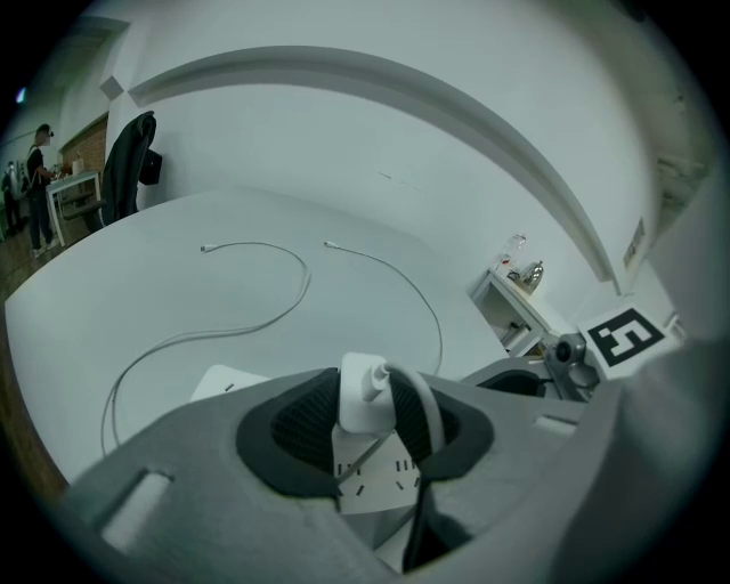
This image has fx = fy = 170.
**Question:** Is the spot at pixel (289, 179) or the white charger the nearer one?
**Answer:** white charger

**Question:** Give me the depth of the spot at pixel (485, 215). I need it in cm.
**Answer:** 84.5

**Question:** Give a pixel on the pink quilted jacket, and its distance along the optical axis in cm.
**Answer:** not found

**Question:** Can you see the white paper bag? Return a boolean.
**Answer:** false

